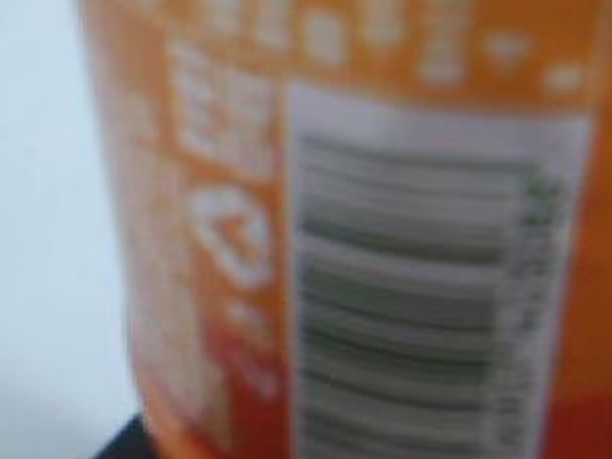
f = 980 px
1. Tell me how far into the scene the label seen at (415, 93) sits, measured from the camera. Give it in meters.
0.049 m.
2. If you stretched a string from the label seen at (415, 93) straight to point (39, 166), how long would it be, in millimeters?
279 mm.
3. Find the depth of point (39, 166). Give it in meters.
0.314 m.
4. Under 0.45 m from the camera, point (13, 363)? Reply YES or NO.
YES.
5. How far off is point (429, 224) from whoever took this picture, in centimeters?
5.3 cm.
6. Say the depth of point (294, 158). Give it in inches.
2.1 in.
